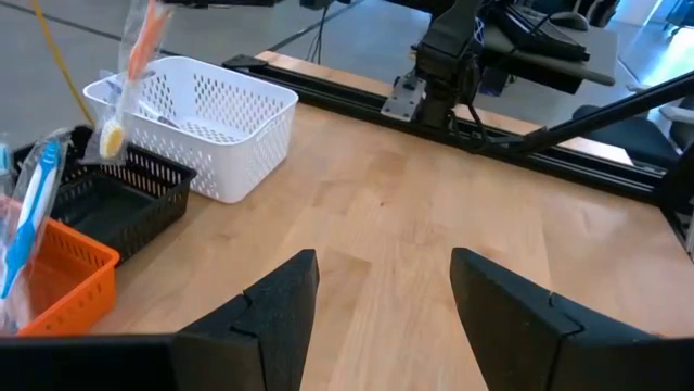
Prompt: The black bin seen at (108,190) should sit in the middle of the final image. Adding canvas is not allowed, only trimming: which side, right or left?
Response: Right

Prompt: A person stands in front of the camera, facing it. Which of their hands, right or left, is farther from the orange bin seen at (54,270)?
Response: Left

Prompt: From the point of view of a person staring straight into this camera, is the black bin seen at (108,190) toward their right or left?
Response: Right

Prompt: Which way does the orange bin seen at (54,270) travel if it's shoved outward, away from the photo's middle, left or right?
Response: Left

